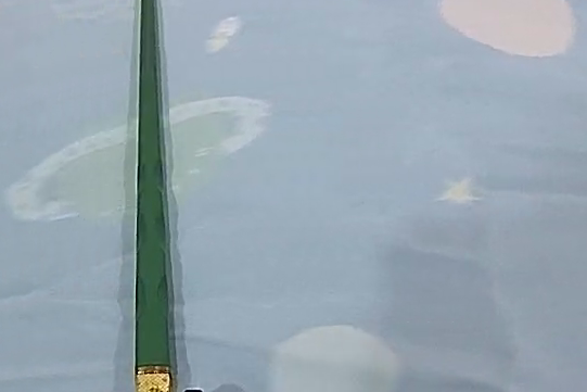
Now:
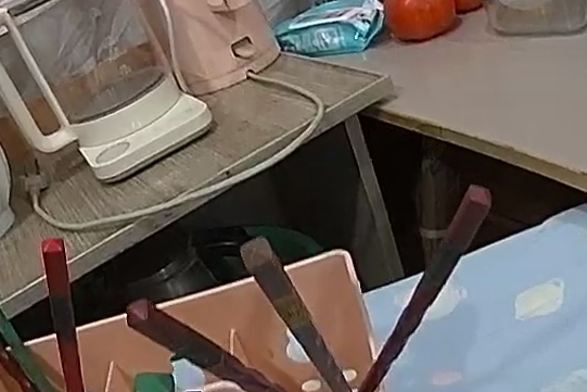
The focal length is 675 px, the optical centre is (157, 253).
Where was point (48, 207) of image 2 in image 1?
out of view
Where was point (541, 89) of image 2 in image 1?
out of view
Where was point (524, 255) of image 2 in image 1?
out of view
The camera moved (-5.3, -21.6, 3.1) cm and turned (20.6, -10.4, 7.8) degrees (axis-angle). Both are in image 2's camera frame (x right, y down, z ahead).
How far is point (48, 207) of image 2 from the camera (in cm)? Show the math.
Match in image 1: out of view, so can't triangulate
Depth by eye ≈ 72.5 cm
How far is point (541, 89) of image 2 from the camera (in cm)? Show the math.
Match in image 1: out of view, so can't triangulate
Depth by eye ≈ 53.2 cm
